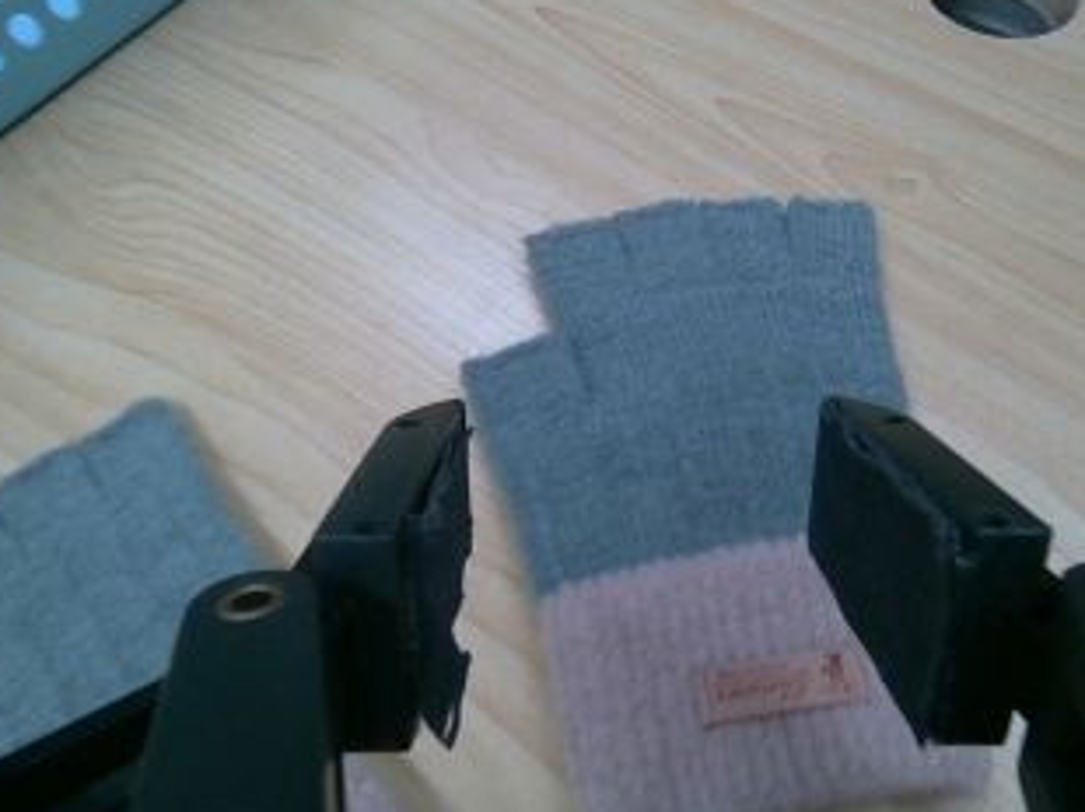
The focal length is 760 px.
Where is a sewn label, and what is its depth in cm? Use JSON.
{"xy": [806, 680], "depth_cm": 14.6}
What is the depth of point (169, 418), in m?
0.191
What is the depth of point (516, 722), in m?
0.163
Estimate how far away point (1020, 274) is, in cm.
20.7
